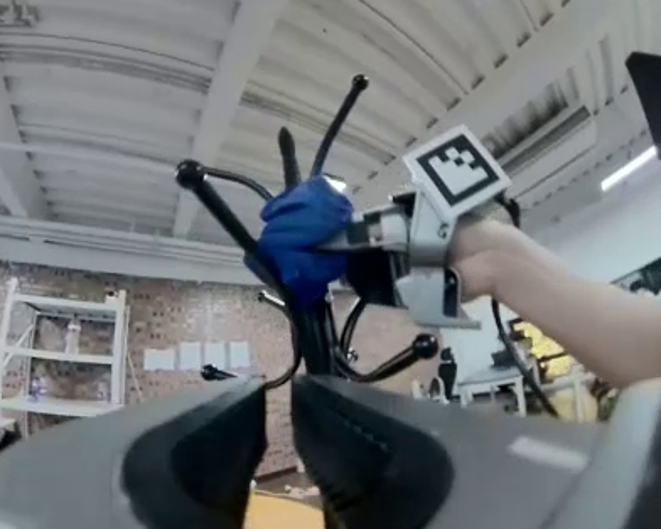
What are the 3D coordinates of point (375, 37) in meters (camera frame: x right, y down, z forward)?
(0.324, -1.258, 1.167)

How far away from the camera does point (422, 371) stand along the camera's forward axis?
387.5 cm

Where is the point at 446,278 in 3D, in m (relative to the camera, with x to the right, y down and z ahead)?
(0.087, 0.011, 0.193)

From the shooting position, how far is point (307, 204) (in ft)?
0.625

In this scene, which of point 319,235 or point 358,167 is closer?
point 319,235

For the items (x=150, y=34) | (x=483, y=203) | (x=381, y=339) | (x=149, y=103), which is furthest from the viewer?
(x=381, y=339)

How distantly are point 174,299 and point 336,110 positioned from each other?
7.537 ft

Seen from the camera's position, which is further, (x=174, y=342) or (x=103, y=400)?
(x=174, y=342)

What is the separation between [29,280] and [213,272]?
77.21 inches

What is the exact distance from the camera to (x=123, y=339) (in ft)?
5.769

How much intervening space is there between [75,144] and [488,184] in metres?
2.297

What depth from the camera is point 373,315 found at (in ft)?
13.300

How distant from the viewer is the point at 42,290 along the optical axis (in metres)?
1.409

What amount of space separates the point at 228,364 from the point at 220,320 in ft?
1.566

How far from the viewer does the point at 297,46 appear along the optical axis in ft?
3.680

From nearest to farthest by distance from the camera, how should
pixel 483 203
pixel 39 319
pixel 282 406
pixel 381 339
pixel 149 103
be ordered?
pixel 483 203 → pixel 149 103 → pixel 39 319 → pixel 282 406 → pixel 381 339

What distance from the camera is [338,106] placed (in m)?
1.568

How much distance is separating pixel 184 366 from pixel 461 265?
2620 mm

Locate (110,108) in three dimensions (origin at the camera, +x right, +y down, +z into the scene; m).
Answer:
(-1.326, -1.008, 1.039)

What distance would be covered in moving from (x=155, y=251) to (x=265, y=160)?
1.423 metres

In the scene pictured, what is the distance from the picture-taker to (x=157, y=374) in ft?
6.263

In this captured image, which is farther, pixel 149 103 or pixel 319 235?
pixel 149 103

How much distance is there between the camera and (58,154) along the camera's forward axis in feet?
3.519
